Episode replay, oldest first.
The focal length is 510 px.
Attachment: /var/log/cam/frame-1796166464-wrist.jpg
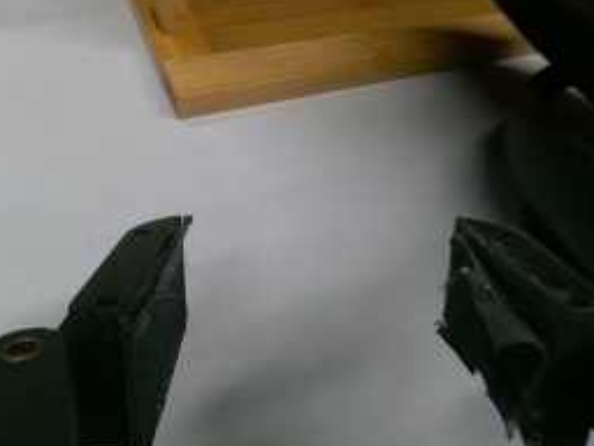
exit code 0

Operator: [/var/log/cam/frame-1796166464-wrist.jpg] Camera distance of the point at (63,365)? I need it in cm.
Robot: 6.2
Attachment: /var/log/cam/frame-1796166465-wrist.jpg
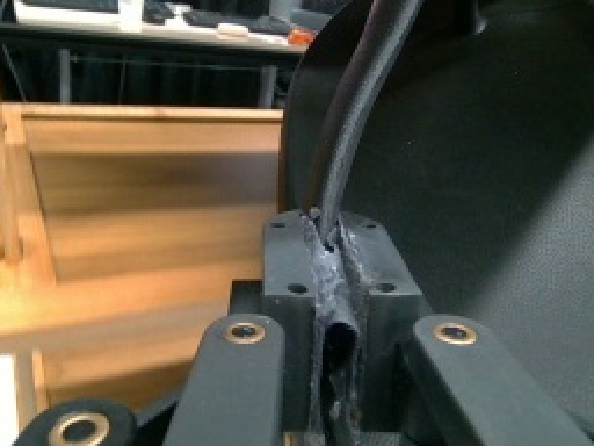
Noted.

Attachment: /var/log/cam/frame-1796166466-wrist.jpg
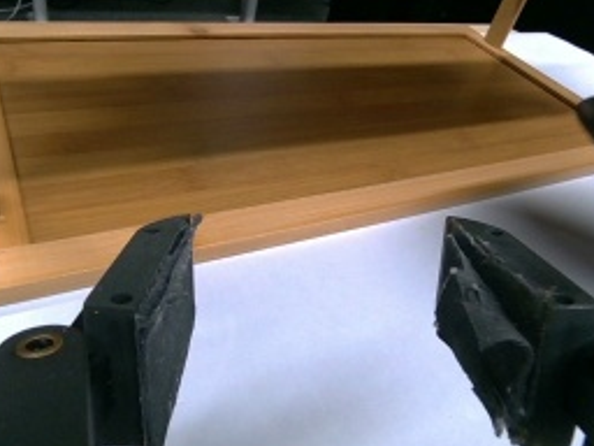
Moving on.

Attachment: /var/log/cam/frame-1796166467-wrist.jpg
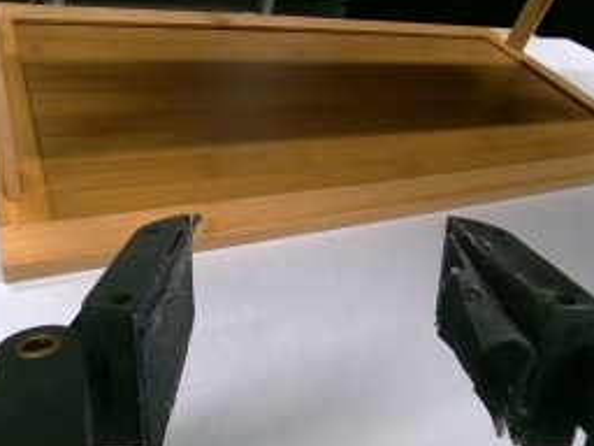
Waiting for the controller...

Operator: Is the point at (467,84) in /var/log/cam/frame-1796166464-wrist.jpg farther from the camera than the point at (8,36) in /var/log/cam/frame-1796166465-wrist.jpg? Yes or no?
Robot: no
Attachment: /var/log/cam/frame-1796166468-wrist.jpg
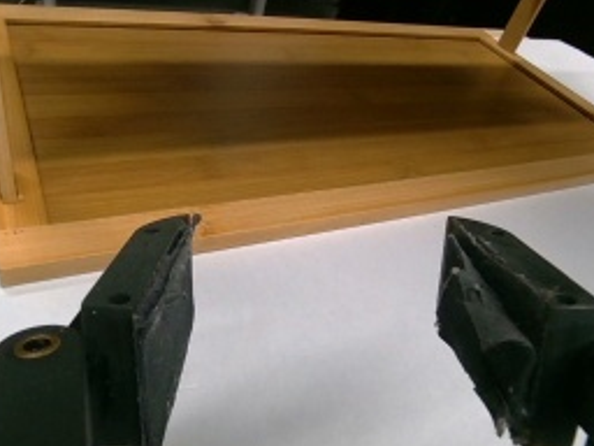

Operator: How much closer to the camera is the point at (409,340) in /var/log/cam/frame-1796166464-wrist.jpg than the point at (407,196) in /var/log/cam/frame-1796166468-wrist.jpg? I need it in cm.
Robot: 13.4
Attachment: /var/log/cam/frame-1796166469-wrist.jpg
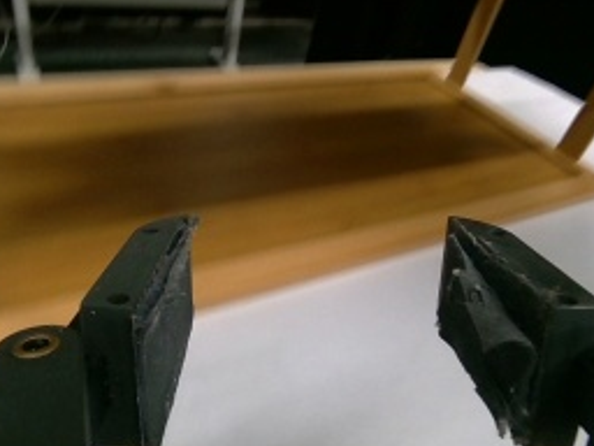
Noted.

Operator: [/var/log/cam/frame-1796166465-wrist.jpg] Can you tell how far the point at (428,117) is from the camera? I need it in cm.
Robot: 21.5
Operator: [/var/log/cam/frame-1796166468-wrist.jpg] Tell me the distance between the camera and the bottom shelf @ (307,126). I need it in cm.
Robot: 30.7
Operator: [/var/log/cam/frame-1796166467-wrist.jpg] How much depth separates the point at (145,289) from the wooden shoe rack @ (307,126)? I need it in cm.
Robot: 23.1
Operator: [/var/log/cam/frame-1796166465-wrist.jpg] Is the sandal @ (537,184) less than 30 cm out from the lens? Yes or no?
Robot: yes
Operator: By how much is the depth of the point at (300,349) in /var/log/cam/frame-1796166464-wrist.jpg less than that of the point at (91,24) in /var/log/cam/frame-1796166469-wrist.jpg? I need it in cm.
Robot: 201.3
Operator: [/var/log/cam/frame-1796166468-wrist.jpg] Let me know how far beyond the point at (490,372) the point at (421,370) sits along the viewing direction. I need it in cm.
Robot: 11.8
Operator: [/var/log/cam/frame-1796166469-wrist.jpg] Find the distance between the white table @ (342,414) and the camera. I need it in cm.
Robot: 21.1
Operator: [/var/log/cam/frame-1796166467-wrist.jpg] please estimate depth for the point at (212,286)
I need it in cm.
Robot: 20.4
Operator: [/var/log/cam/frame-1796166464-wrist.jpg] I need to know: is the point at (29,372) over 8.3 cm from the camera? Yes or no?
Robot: no
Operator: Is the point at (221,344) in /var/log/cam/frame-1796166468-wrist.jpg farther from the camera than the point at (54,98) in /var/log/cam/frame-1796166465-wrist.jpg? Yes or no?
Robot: no
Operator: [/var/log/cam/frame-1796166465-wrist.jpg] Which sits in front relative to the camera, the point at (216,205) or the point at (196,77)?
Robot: point at (216,205)
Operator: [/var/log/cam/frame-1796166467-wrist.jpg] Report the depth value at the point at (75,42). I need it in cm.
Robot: 31.1
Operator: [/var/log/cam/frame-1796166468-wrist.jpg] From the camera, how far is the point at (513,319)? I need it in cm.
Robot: 8.1
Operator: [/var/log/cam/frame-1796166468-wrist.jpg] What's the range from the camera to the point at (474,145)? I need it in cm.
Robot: 34.3
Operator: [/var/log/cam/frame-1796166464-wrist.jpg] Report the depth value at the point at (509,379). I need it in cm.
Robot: 7.8
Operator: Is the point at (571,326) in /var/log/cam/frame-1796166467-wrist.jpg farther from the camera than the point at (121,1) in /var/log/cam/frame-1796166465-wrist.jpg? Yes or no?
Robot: no
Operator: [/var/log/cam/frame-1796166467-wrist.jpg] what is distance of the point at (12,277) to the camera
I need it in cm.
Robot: 18.1
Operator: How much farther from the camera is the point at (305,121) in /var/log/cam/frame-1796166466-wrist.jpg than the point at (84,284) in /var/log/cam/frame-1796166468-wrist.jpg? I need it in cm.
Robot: 13.1
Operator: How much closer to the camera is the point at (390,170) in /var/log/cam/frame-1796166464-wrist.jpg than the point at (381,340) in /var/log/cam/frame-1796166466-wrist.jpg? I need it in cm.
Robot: 3.5
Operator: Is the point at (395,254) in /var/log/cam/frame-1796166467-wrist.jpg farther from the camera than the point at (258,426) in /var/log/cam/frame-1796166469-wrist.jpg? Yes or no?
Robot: yes
